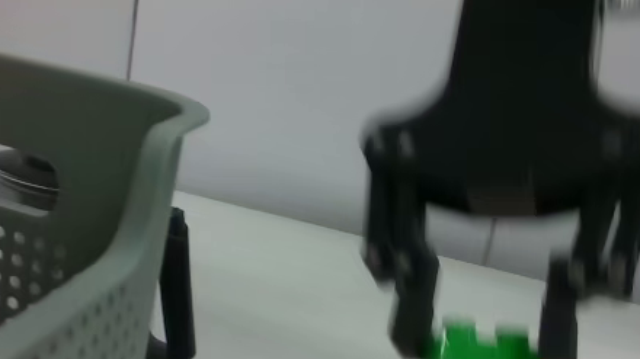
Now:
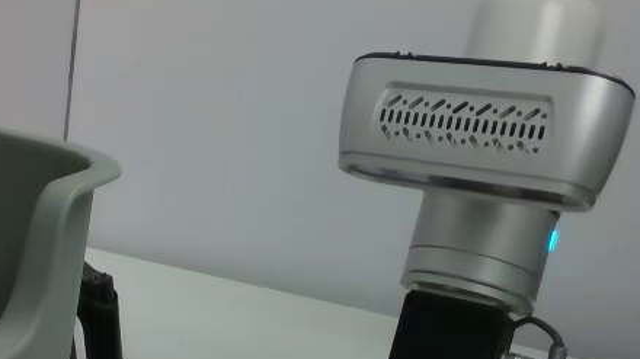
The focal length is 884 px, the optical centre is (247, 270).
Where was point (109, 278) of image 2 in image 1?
[181, 212]
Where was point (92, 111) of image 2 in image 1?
[155, 50]
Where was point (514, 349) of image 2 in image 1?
hidden
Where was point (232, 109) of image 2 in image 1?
[291, 51]
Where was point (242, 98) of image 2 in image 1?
[302, 39]
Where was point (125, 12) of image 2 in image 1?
out of view
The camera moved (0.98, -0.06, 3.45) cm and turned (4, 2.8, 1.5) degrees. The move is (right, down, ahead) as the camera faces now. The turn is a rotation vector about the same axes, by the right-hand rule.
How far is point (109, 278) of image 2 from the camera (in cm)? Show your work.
Match in image 1: (181, 212)
Lens distortion: small
Corrected for the turn = (181, 212) rotated by (-4, -2.8, -1.5) degrees = (137, 276)
Shift in x = 137 - 109 = 28 px
Pixels from centre = 137 - 247 = -110 px
Depth = (focal length * move right - pixels from centre * move ahead) / shift = (884 * 0.98 - (-110) * 3.45) / 28 = (866.32 - (-379.5)) / 28 = 1245.82 / 28 = 44.5 cm
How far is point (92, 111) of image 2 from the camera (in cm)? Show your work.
Match in image 1: (155, 50)
Lens distortion: small
Corrected for the turn = (155, 50) rotated by (-4, -2.8, -1.5) degrees = (108, 116)
Shift in x = 108 - 92 = 16 px
Pixels from centre = 108 - 247 = -139 px
Depth = (focal length * move right - pixels from centre * move ahead) / shift = (884 * 0.98 - (-139) * 3.45) / 16 = (866.32 - (-479.55)) / 16 = 1345.87 / 16 = 84.1 cm
